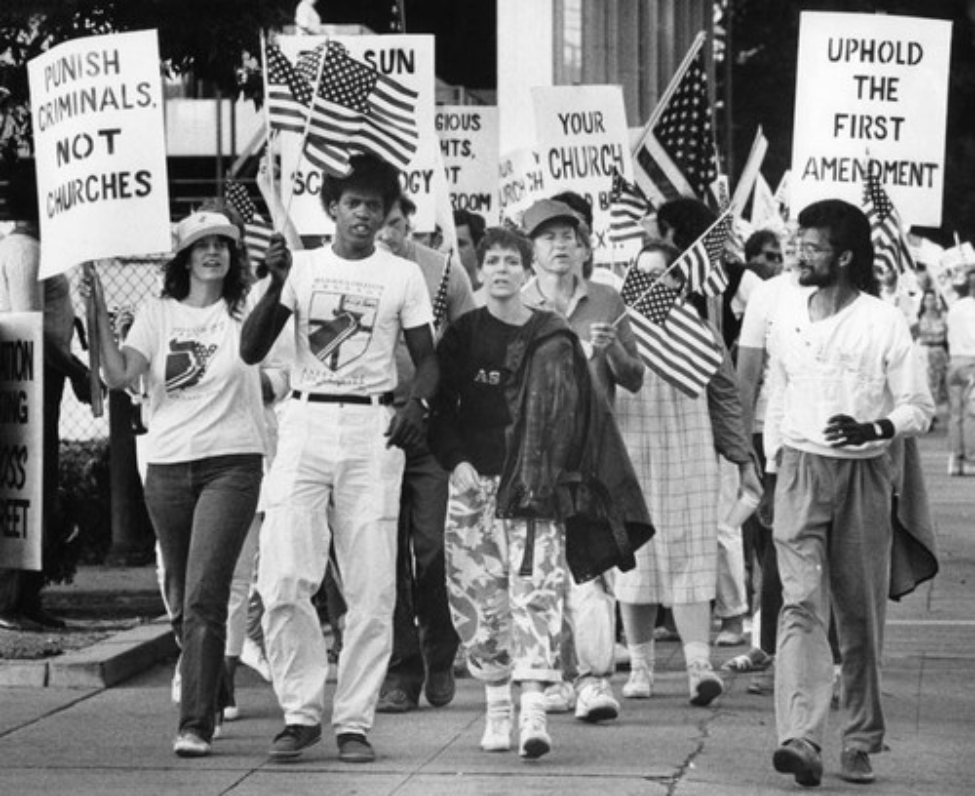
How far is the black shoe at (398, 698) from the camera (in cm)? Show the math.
Opposite edges: (378, 700), (419, 700)
Actual size parallel to the image plane ≈ 14.9 cm
Size in the image = 419 - 378 = 41 px
Focal length ≈ 4270 px
Depth = focal length · actual size / size in the image = 4270 · 14.9 / 41 = 1551.8 cm
